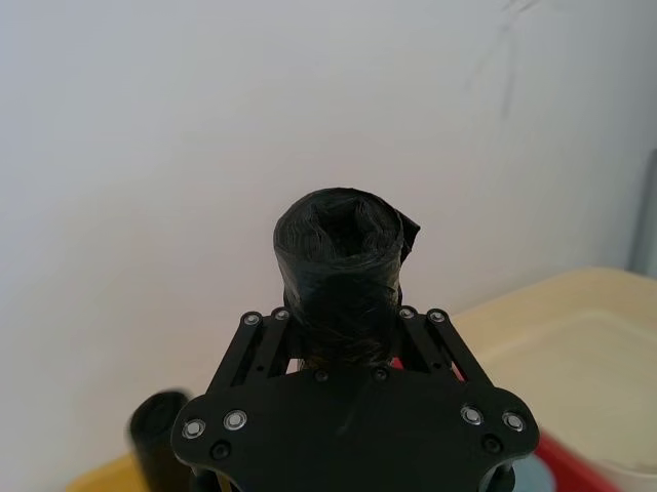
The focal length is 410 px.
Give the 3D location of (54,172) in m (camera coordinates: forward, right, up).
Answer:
(0.291, -0.198, 0.054)

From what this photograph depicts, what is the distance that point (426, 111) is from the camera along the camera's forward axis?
458 millimetres

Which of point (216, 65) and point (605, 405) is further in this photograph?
point (605, 405)

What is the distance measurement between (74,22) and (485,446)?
349mm

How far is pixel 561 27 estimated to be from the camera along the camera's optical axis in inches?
20.36

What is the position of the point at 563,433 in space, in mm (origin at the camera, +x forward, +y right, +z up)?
(447, 263, -208)

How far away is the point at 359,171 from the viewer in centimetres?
44.3

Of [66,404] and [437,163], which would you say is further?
[437,163]

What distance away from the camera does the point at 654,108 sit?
2.174 feet

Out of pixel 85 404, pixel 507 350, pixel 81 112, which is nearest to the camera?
pixel 81 112

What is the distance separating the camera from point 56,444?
0.340 meters

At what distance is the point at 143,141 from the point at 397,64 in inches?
10.37

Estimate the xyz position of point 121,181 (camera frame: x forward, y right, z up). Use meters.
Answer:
(0.316, -0.162, 0.052)

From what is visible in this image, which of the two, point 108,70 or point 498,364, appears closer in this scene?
point 108,70

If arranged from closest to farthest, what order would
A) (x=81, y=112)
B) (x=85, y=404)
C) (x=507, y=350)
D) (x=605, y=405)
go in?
(x=81, y=112) < (x=85, y=404) < (x=605, y=405) < (x=507, y=350)

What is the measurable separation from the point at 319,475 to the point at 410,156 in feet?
1.393

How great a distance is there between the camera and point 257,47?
1.128 ft

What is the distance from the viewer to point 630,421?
0.467 metres

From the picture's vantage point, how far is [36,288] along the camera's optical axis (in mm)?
301

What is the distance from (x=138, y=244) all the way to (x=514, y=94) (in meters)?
0.479

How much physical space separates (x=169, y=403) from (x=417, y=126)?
373 millimetres

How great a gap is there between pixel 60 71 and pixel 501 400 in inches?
13.29

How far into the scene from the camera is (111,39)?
292 mm
